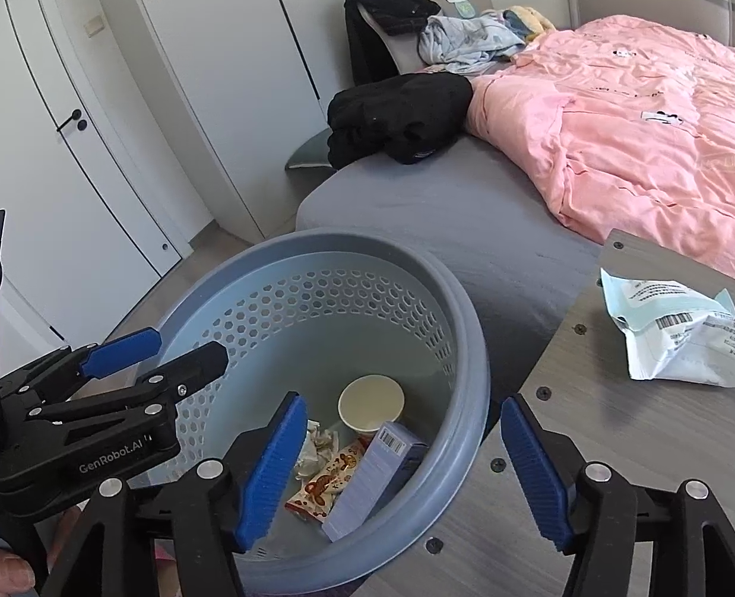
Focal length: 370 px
From the camera's viewpoint, the closer of the white-and-teal packet at (678, 330) and the spot at (646, 139) is the white-and-teal packet at (678, 330).
The distance separating the spot at (630, 31) and the white-and-teal packet at (678, 330) is roughly 182cm.
Between the spot at (421, 124) and the spot at (328, 540), the more distant from the lens is the spot at (421, 124).
The camera is separated from the spot at (630, 31) by 98cm.
From the camera's viewpoint, the closer of the spot at (138, 350) and the spot at (418, 387) is the spot at (138, 350).
Along the camera's viewing axis, the spot at (699, 194) is 34cm out.
Taking depth into account, the spot at (646, 139) and the spot at (418, 387) are 55cm apart.
